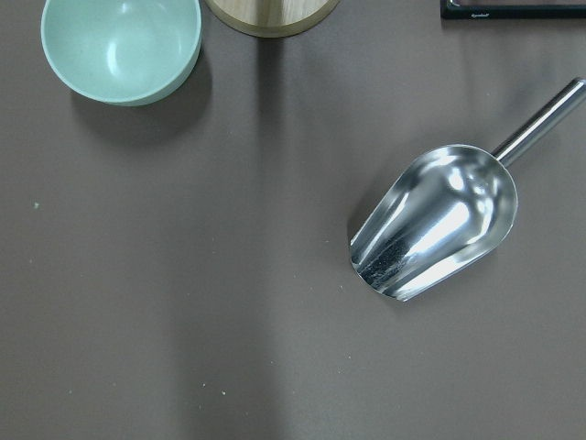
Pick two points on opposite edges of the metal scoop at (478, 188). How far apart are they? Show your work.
True size ~ 8.6 cm
Edges: (452, 144), (506, 233)
Size in the image = sqrt((506 - 452)**2 + (233 - 144)**2) = 104 px
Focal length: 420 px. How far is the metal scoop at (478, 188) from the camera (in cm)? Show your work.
Depth = focal length * true size / size in the image = 420 * 8.6 / 104 = 34.7 cm
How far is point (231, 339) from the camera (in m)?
0.384
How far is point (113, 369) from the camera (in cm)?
38.4
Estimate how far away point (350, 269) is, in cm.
38.7
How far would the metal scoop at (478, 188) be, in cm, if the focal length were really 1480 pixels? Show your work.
Depth = focal length * true size / size in the image = 1480 * 8.6 / 104 = 122.4 cm
